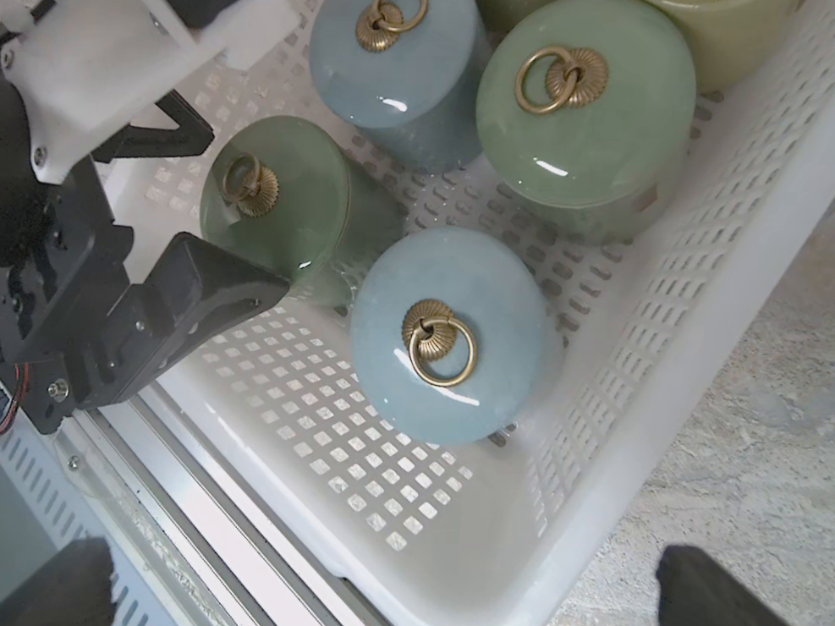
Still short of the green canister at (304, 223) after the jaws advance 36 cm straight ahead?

No

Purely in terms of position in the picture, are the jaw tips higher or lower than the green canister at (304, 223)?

Lower

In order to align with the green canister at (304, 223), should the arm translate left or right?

Left

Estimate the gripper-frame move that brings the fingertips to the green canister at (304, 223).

Left by 3.7 cm, down by 2.3 cm and forward by 17.1 cm

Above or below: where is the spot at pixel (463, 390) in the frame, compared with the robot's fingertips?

Above

